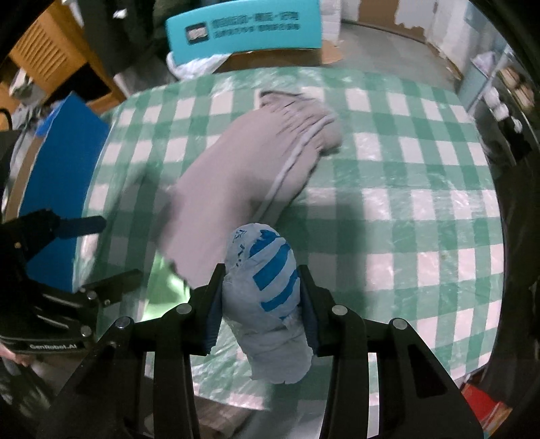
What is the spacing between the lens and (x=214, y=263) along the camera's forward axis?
0.561 feet

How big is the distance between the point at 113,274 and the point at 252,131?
22.9 centimetres

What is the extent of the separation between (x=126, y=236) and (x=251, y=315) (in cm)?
20.8

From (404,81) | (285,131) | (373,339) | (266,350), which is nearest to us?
(373,339)

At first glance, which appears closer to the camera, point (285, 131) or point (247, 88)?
point (285, 131)

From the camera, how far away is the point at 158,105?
0.258m

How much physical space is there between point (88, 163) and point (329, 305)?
1.190ft

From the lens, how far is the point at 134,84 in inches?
21.96

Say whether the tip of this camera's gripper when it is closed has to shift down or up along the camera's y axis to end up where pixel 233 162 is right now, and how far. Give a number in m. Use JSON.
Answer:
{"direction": "up", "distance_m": 0.083}

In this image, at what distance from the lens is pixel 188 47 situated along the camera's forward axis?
0.334 metres

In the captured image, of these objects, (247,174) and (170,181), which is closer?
(247,174)

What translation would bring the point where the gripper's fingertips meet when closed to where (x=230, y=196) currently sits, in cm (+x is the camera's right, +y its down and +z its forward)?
(-2.6, -5.5, 3.9)

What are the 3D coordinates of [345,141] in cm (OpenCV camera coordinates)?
(9.4, -8.7, 21.1)

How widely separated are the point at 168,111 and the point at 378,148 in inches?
11.21

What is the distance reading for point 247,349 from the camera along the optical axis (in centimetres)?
9.4

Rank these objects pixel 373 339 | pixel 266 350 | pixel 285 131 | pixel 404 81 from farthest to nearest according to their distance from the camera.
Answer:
1. pixel 404 81
2. pixel 285 131
3. pixel 266 350
4. pixel 373 339

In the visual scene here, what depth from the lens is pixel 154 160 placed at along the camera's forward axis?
24.0cm

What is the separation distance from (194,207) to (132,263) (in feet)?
0.386

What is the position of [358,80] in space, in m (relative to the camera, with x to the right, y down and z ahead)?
(0.130, -0.185, 0.212)

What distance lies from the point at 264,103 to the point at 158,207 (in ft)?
0.536

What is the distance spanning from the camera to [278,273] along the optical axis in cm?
8.9

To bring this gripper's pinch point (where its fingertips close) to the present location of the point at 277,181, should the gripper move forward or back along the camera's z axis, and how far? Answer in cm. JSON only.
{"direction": "forward", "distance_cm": 4.3}

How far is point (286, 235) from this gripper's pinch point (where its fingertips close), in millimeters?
75

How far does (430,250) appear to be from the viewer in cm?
16.2

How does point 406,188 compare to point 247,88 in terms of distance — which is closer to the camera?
point 406,188

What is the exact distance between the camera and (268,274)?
0.285 ft

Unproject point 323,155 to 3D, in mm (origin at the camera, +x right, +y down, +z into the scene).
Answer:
(67, -69, 213)
